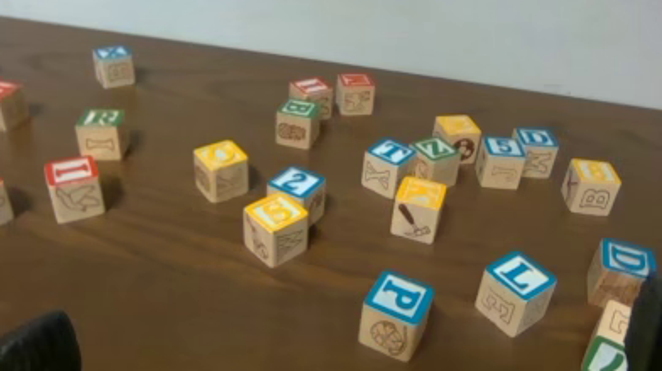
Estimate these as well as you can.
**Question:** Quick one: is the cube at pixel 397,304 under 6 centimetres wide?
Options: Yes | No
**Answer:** Yes

